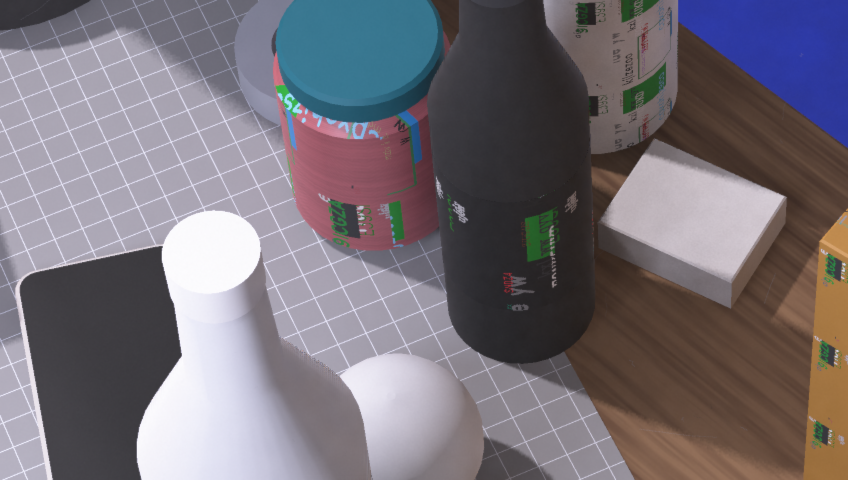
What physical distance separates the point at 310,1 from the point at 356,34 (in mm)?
25

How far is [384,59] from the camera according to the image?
4.238 feet

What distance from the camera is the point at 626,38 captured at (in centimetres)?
132.1

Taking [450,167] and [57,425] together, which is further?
[57,425]

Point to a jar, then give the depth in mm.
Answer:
(360, 117), 1289 mm

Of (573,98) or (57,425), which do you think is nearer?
(573,98)

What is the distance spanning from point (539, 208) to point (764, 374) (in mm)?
139

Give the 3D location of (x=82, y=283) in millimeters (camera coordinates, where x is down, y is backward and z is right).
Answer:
(18, -1359, -139)

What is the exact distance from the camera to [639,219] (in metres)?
1.346

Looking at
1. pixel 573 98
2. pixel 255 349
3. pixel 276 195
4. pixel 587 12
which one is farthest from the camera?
pixel 276 195

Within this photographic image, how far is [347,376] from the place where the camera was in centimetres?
126.8

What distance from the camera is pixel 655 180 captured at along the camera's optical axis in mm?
1356

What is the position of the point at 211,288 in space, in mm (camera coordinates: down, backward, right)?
(15, -1004, -64)

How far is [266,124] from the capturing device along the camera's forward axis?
4.618ft

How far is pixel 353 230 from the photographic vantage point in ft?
4.433

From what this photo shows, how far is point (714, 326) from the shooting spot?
1340 mm

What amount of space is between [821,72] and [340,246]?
1154 millimetres

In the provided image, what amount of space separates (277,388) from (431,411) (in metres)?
0.199
